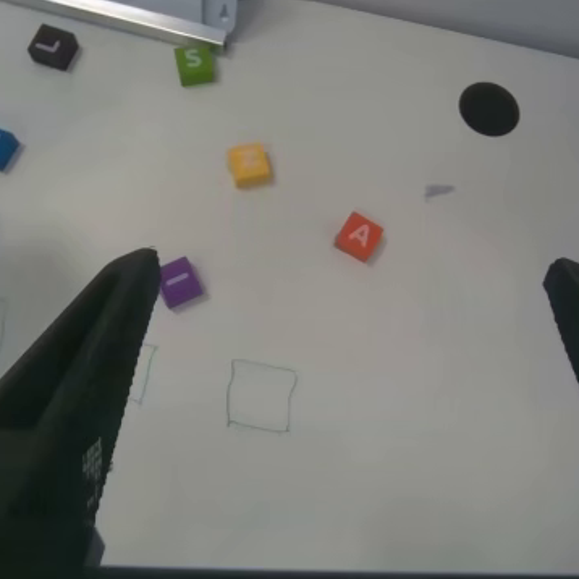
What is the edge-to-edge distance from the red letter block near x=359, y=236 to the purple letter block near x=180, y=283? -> 112 millimetres
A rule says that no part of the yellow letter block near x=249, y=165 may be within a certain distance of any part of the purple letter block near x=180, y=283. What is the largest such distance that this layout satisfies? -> 77 millimetres
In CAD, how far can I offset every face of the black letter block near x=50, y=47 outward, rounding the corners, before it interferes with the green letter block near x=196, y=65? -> 84 millimetres
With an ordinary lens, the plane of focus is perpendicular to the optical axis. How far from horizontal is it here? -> 17°
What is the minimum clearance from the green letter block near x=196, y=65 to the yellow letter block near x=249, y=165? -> 74 millimetres
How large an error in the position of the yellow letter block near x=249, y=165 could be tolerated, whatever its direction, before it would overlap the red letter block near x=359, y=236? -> 73 millimetres
